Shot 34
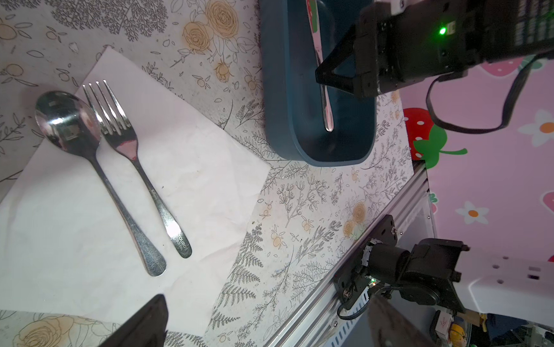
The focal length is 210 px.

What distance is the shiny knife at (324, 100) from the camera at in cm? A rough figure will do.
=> approx. 31 cm
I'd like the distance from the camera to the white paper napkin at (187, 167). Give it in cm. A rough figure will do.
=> approx. 22 cm
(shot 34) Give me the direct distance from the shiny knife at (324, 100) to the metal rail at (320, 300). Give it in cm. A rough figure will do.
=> approx. 29 cm
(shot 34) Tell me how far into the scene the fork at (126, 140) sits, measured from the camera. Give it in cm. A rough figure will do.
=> approx. 19 cm
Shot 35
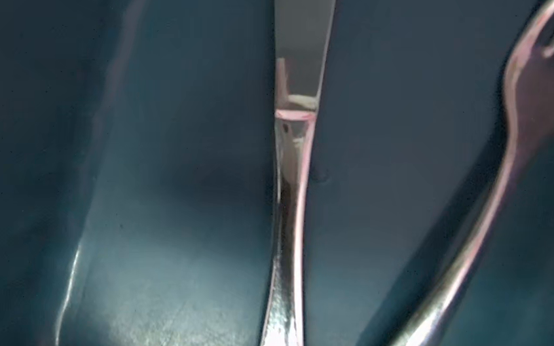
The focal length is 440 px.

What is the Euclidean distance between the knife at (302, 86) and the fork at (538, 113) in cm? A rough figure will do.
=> approx. 6 cm
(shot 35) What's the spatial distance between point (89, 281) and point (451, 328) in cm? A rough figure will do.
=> approx. 11 cm
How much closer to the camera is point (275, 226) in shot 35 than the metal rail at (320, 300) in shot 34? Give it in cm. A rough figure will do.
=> 21 cm
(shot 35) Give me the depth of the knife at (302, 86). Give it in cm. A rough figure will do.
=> approx. 13 cm
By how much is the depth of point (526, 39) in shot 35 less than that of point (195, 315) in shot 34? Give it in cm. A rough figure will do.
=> 9 cm
